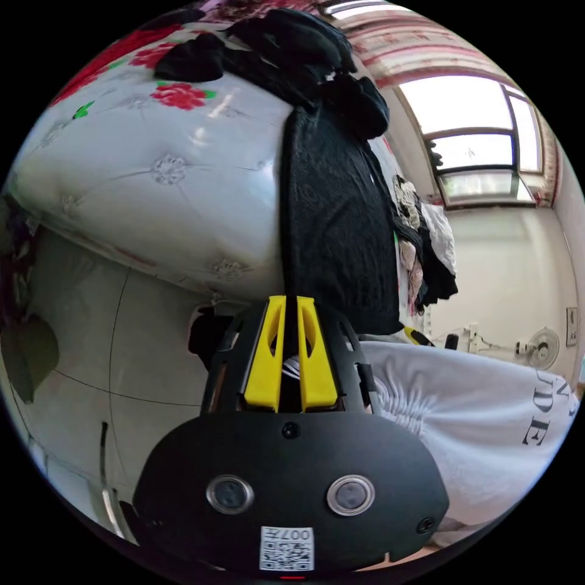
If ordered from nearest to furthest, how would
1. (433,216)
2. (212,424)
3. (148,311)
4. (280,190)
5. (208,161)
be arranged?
(212,424), (208,161), (280,190), (148,311), (433,216)

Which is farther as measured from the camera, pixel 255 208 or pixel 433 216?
pixel 433 216

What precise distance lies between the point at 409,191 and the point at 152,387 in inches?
86.89

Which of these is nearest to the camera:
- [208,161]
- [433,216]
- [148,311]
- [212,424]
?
[212,424]

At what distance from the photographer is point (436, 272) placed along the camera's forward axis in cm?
102.2

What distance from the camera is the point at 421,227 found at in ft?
3.236

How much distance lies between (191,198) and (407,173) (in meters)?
2.774

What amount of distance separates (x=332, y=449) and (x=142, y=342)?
115.3 cm

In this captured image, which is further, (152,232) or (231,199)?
(231,199)

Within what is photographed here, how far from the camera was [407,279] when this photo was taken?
86.7cm

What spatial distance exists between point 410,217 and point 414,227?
81 millimetres

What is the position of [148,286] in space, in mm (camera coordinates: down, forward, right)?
(-61, 746, -813)

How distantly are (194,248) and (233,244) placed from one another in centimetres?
4.8

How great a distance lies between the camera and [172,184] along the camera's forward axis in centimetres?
13.1

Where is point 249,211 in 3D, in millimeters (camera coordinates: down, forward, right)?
(-111, 199, -58)

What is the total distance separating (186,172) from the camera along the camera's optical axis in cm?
13.8

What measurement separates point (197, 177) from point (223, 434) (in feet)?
0.744

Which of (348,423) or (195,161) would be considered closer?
(348,423)

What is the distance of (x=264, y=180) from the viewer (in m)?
0.214

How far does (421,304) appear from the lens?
118.3 centimetres

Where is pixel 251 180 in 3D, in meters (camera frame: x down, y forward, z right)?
(-0.162, 0.199, -0.058)

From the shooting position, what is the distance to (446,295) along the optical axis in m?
1.015

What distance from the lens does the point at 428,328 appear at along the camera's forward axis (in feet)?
6.281
